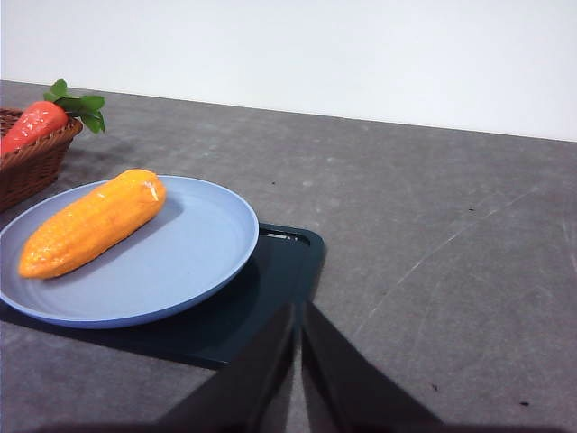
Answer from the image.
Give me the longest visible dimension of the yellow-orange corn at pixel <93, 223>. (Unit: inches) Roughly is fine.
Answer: Roughly 5 inches.
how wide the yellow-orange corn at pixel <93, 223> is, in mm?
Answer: Roughly 45 millimetres.
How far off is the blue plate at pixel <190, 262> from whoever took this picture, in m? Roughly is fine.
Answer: Roughly 0.34 metres.
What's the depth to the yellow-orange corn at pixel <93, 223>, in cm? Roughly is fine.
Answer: Roughly 31 centimetres.
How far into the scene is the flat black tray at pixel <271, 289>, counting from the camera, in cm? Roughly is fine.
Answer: Roughly 32 centimetres.
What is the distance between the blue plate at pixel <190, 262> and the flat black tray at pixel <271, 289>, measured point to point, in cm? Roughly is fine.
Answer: Roughly 7 centimetres.
